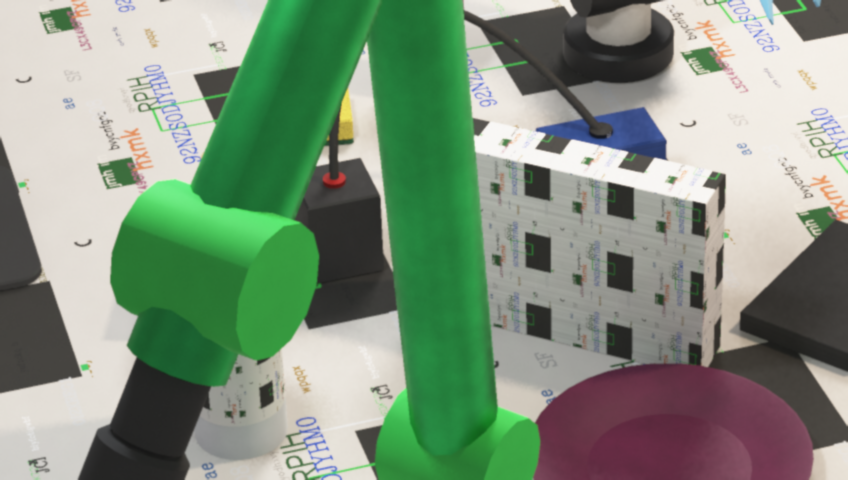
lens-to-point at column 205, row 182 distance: 1.97 m
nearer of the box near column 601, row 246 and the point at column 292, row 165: the point at column 292, row 165
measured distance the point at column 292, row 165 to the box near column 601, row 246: 0.85 m
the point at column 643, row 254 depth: 2.77 m
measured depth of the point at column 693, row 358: 2.81 m
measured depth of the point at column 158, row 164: 3.15 m
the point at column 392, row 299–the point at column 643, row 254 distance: 0.30 m
